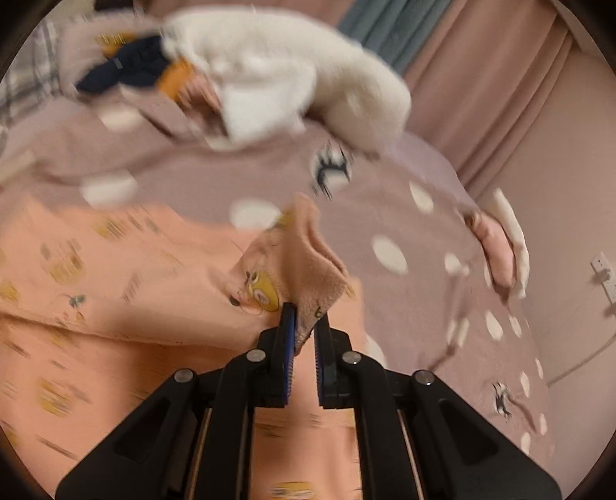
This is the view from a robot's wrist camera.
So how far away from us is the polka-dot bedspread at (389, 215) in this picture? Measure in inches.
The camera is 14.4 in from the polka-dot bedspread at (389, 215).
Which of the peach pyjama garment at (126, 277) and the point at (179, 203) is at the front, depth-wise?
The peach pyjama garment at (126, 277) sits closer.
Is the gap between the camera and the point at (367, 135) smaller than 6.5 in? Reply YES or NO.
NO
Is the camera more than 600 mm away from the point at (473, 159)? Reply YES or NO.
YES
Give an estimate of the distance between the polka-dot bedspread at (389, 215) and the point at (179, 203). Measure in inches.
Around 12.0 in, point to point.
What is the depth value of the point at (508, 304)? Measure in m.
I'd estimate 0.470 m.
